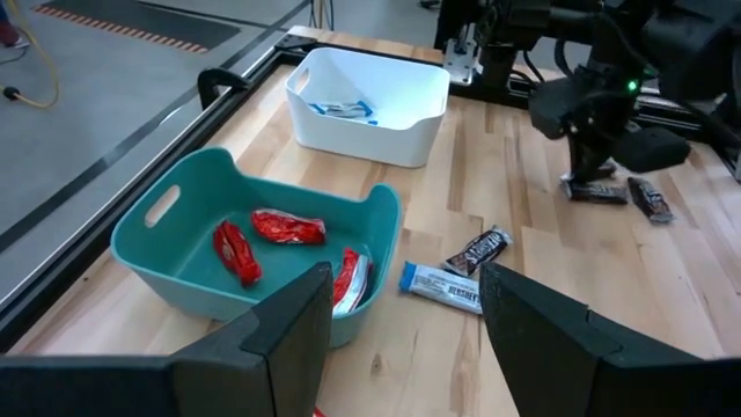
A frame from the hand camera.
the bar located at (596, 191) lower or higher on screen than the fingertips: Higher.
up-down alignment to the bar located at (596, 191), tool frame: 8.0 cm down.
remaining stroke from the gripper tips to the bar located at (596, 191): 35.0 cm.
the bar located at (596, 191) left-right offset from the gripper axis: 26.7 cm to the right.
